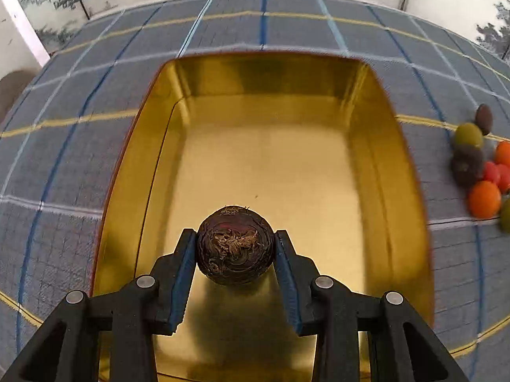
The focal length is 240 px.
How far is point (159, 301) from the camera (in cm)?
6.8
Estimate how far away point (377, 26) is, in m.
0.291
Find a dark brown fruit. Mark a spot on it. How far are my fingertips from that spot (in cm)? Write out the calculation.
Where the fingertips would meet: at (232, 235), depth ≈ 13.1 cm
Dark brown fruit: at (235, 239), depth ≈ 10.3 cm
Forward = object depth − fingertip depth = 10.3 − 13.1 = -2.8 cm
Right of the fingertips ≈ 0.1 cm
Down from the fingertips ≈ -0.5 cm
Distance = √(forward² + right² + down²) = √((-2.8)² + 0.1² + (-0.5)²) = 2.8 cm
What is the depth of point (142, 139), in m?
0.158
